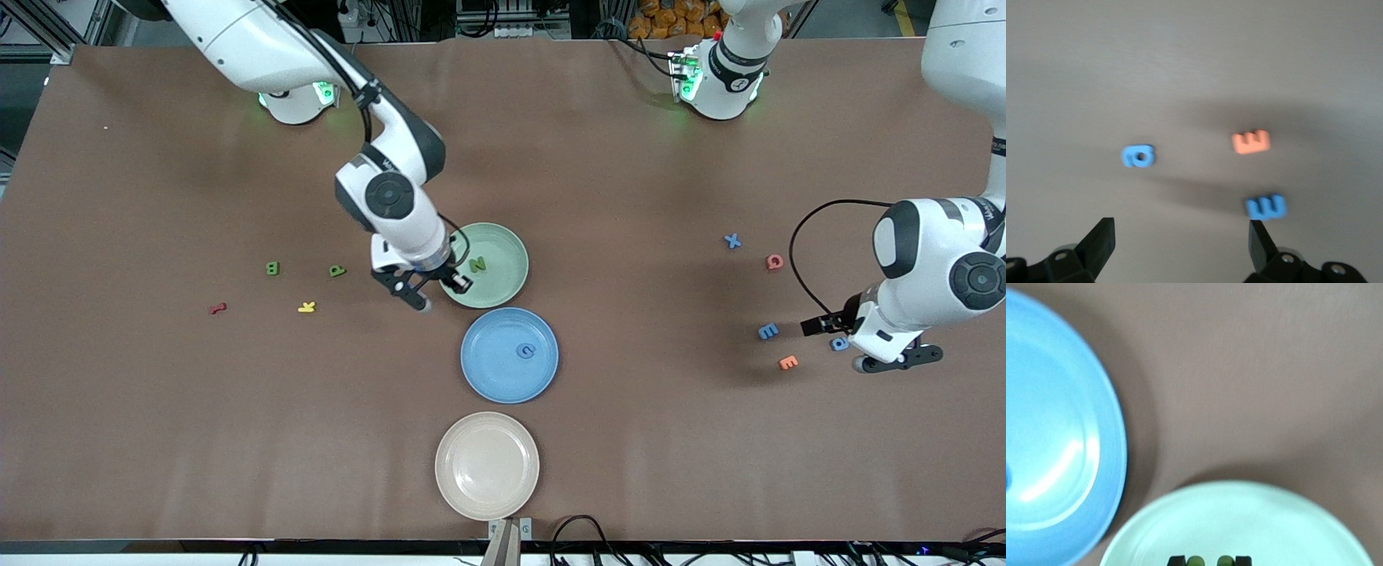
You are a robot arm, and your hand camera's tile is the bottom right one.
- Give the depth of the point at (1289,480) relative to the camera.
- 228 mm
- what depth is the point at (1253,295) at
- 221 mm
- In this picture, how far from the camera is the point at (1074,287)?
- 246 mm
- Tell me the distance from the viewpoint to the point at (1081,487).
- 254 mm
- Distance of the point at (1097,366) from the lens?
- 223 mm
